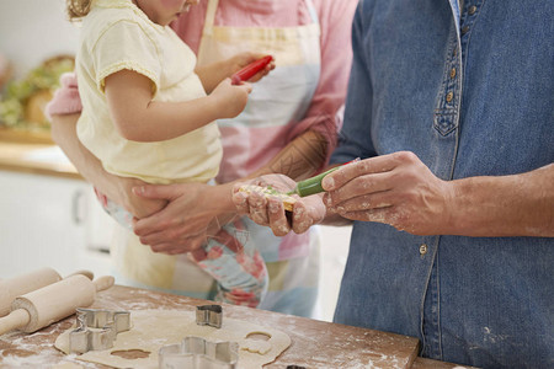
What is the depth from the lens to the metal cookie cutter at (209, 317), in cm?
113.0
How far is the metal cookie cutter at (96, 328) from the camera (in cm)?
105.8
